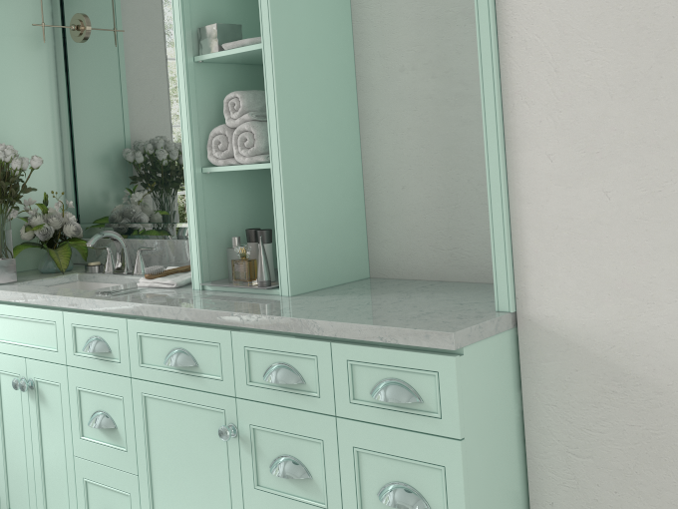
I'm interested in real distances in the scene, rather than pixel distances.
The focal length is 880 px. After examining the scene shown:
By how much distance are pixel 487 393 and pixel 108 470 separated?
1595 mm

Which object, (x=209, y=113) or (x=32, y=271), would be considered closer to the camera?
(x=209, y=113)

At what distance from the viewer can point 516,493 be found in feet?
8.25

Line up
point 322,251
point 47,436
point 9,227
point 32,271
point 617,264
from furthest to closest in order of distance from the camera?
point 32,271 → point 9,227 → point 47,436 → point 322,251 → point 617,264

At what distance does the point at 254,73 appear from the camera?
136 inches

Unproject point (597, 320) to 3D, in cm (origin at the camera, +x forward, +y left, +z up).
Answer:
(234, -66, -17)

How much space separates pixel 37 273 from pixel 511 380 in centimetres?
256

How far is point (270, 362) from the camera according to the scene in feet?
8.84

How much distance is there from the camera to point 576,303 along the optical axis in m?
2.37

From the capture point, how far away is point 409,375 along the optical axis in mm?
2374

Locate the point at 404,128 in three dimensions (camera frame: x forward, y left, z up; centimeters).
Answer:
(314, -23, 45)

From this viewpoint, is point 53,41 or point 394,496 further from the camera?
point 53,41

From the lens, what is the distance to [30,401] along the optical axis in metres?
3.60

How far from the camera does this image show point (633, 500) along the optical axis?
7.72ft

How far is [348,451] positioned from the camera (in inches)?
99.8

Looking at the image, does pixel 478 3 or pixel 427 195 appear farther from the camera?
pixel 427 195

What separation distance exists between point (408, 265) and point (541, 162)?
93 cm

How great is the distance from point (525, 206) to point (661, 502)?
80 cm

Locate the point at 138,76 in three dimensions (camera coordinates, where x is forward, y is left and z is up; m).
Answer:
(4.04, 0.94, 0.83)

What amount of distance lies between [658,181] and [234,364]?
1.35m

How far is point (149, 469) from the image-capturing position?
3.14 m

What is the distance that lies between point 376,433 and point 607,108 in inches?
41.2

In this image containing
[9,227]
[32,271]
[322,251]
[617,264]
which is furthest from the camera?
[32,271]
